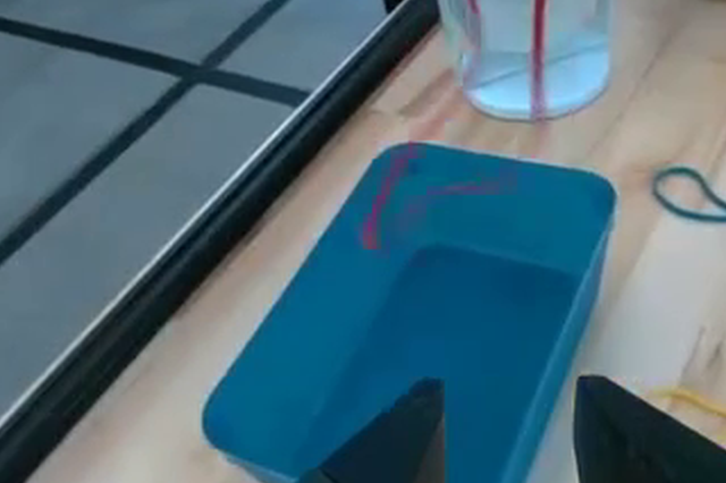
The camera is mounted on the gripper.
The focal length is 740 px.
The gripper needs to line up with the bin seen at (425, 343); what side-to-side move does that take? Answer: 0.024m left
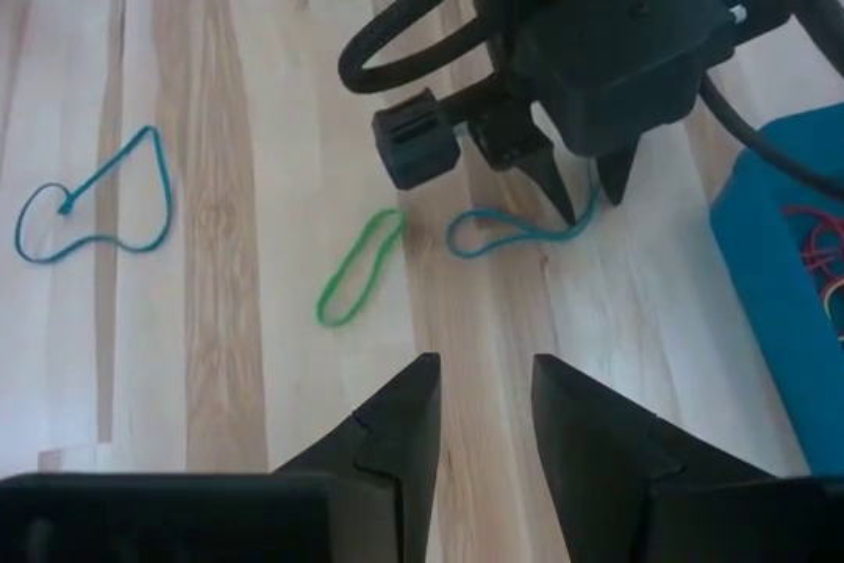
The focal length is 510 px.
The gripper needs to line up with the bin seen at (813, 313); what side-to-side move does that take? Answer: 0.146m right
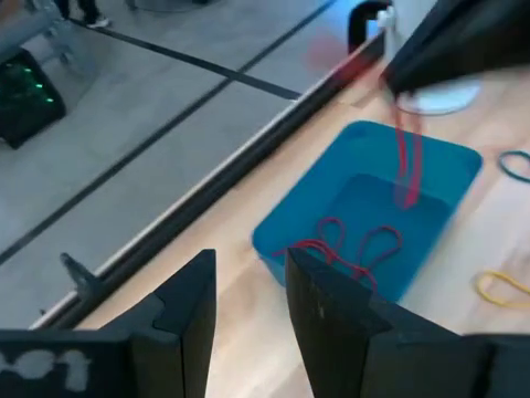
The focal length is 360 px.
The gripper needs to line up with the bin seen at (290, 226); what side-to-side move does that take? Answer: 0.058m right
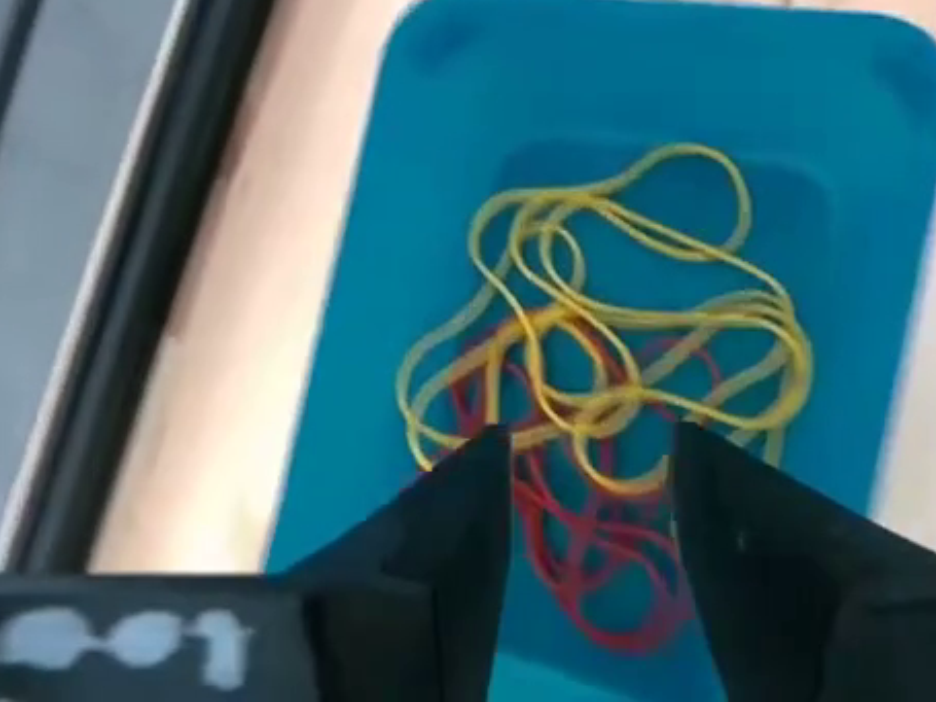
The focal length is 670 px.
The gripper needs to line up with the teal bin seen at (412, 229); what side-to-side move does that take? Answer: 0.044m left
